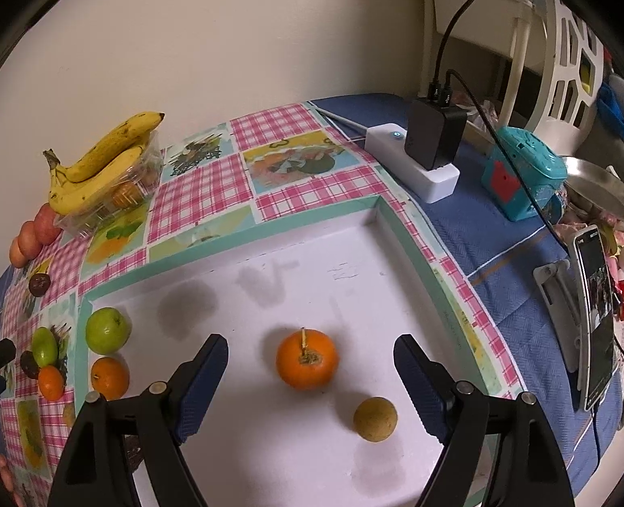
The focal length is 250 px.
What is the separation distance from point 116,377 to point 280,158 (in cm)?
27.1

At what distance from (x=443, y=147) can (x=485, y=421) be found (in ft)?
0.697

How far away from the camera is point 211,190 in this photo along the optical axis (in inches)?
9.67

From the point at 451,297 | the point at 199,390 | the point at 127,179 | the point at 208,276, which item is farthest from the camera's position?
the point at 127,179

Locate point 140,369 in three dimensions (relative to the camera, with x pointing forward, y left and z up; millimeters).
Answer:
(145, 136, -89)

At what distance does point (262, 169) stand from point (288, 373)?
21.2cm

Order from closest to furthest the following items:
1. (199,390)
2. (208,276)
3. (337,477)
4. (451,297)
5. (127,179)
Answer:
(199,390)
(337,477)
(451,297)
(208,276)
(127,179)

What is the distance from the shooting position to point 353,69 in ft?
1.188

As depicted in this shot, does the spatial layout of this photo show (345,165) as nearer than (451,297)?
No

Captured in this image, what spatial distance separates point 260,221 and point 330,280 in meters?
0.083

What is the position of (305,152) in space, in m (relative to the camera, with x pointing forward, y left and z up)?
(0.276, 0.008, 0.119)

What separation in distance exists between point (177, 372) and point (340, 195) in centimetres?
19.3

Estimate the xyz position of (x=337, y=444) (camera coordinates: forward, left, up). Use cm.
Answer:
(11.4, -1.6, -11.2)

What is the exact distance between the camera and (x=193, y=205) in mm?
236

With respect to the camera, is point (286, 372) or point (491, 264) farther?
point (491, 264)

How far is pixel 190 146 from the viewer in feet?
1.094

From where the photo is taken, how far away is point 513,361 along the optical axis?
12.8 centimetres

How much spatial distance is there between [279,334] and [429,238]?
0.145m

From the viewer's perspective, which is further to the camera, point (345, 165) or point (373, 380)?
point (345, 165)

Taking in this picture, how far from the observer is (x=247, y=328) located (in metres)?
0.162

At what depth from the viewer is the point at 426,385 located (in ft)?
0.235

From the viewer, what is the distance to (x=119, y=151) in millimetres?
240

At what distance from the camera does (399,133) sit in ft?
0.813
